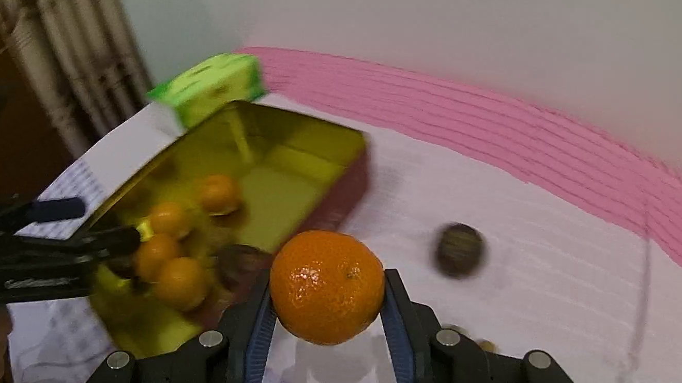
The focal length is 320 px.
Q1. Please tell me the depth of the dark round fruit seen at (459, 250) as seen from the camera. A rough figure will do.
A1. The depth of the dark round fruit seen at (459, 250) is 20cm.

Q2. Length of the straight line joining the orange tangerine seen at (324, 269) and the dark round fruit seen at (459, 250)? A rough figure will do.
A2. As the crow flies, the orange tangerine seen at (324, 269) to the dark round fruit seen at (459, 250) is 13cm.

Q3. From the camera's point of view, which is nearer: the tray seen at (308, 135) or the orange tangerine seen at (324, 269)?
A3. Of the orange tangerine seen at (324, 269) and the tray seen at (308, 135), the one nearer the lens is the orange tangerine.

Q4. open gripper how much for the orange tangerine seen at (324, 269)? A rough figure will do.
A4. The estimated width of the orange tangerine seen at (324, 269) is 4cm.

